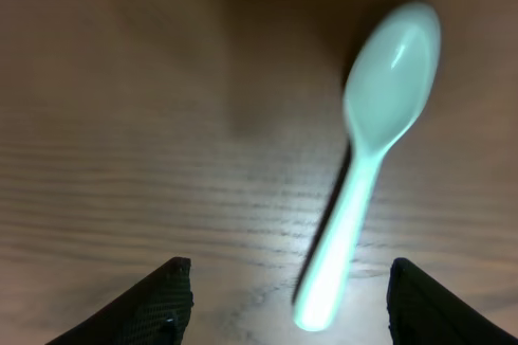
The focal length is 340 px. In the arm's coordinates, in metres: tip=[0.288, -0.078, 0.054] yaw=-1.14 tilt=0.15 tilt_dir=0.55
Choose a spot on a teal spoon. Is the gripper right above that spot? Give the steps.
Teal spoon: at (390, 79)
Going straight down, the gripper lands at: (284, 188)
Error right in the image ≈ 0.040 m
Error up in the image ≈ 0.049 m
Image right, in the arm's axes = (cos(yaw), sin(yaw)) = (cos(-1.14), sin(-1.14)) = (0.418, -0.909)
Image up, in the arm's axes = (-sin(yaw), cos(yaw)) = (0.909, 0.418)
Move = error right · image right + error up · image up = 0.040 · (0.418, -0.909) + 0.049 · (0.909, 0.418) = (0.061, -0.016) m
New position = tip + move = (0.288, -0.078) + (0.061, -0.016) = (0.349, -0.094) m
Distance to move = √(0.061² + (-0.016)²) = 0.063 m
Lined up (within 0.02 m)? 0.063 ≥ 0.02, so no
